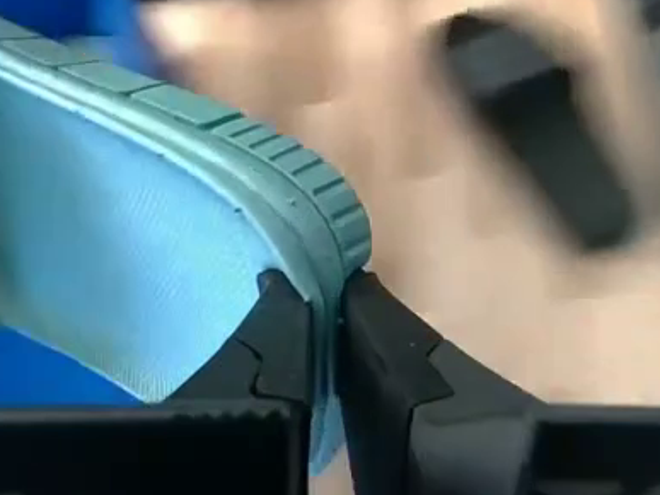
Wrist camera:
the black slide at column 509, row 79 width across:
3.1 inches
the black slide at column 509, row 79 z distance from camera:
19.3 inches
